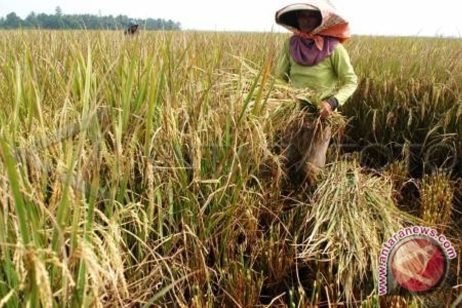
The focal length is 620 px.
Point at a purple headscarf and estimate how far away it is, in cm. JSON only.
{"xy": [310, 50], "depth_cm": 405.1}
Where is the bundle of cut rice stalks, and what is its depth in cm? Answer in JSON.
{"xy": [351, 224], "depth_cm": 342.5}
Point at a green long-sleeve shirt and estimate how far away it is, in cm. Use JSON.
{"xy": [321, 74], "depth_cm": 405.6}
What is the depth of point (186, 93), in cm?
334.4
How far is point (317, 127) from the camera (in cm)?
361.1
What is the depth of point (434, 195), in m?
3.91
